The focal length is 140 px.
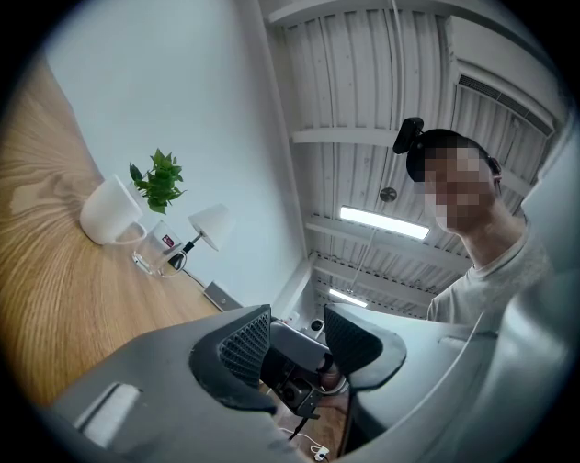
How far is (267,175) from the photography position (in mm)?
1783

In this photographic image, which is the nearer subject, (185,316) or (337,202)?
(185,316)

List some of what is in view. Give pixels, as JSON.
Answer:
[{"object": "mug", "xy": [108, 211]}]

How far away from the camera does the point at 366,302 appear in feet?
12.361

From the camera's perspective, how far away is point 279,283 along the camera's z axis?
284.0 centimetres

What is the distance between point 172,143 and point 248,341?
1.375 metres

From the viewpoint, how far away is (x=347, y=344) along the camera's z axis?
71 mm

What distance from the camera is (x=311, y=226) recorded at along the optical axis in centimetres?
291.2

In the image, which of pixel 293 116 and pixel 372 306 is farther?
pixel 372 306

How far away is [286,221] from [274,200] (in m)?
0.539

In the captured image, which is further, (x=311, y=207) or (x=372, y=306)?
(x=372, y=306)

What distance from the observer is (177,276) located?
17.20 inches

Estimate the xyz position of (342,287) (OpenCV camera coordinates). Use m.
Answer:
(1.674, 1.814, 4.106)

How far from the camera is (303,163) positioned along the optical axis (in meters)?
2.222

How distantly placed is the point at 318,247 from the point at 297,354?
366.2 cm

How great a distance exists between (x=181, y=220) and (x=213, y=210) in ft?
2.413

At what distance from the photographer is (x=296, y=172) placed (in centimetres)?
213.0

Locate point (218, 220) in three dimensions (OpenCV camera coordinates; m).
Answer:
(-0.334, -0.049, 0.604)
